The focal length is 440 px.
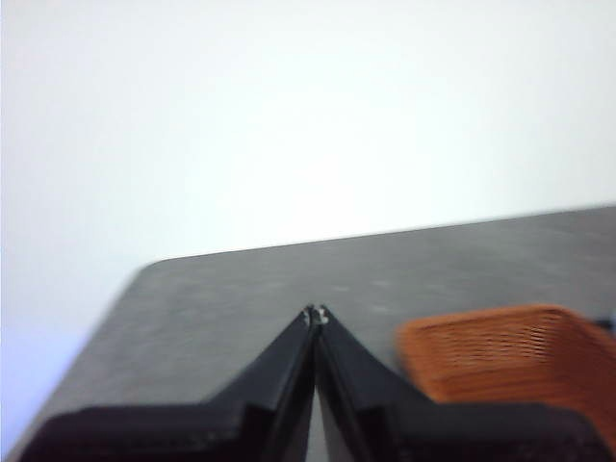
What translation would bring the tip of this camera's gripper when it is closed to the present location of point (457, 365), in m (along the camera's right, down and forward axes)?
(0.151, 0.115, 0.334)

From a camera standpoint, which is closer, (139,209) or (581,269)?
(581,269)

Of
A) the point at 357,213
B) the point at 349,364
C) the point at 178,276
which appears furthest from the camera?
the point at 357,213

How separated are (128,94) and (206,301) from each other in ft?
1.177

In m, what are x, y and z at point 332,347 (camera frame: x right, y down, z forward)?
(0.004, 0.027, 0.101)

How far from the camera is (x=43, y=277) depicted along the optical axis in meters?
0.801

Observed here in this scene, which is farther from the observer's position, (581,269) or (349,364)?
(581,269)

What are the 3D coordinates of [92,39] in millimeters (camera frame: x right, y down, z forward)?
(-344, -297, 679)

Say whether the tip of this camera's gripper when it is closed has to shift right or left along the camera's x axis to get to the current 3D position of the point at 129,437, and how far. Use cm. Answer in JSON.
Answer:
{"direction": "left", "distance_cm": 2.2}

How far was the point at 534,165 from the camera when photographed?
82.4cm

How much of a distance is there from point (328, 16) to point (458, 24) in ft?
0.708

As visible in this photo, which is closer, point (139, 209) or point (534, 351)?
point (534, 351)

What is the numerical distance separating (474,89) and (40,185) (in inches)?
29.96

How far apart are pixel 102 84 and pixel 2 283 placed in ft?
1.345

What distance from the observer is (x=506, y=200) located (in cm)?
84.9

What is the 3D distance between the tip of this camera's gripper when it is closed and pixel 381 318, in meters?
0.464

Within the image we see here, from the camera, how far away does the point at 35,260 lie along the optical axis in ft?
2.584

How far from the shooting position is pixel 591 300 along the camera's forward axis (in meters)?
0.565

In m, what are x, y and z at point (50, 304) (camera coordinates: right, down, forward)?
(-0.494, 0.137, 0.820)

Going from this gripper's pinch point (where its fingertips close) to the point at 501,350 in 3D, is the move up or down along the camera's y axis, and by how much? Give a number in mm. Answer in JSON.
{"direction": "down", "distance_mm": 101}

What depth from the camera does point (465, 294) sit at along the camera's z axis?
612 millimetres

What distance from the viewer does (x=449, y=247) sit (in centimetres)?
75.3

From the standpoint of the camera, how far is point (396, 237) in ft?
2.684

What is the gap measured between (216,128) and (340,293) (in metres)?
0.350

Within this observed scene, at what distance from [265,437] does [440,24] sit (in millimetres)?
785

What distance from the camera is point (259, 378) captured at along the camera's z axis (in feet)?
0.284

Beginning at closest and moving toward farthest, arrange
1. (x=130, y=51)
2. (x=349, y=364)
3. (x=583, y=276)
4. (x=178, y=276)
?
(x=349, y=364) → (x=583, y=276) → (x=130, y=51) → (x=178, y=276)
